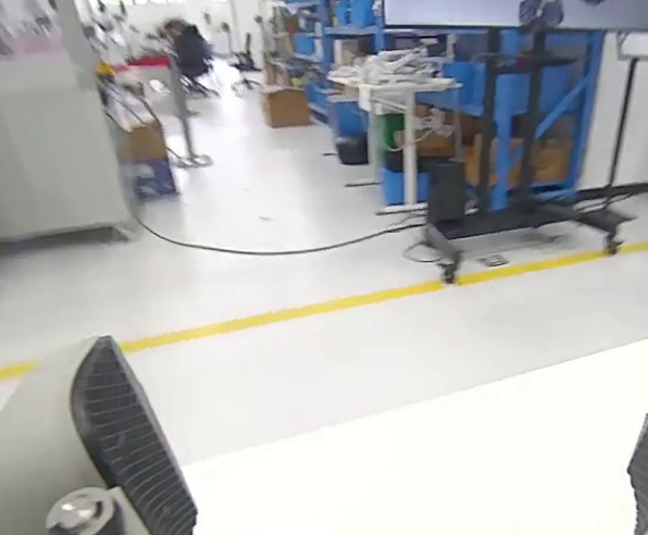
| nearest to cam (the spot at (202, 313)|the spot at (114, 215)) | spot at (202, 313) |
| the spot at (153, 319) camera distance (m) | 2.30 |
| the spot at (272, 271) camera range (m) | 2.66 |
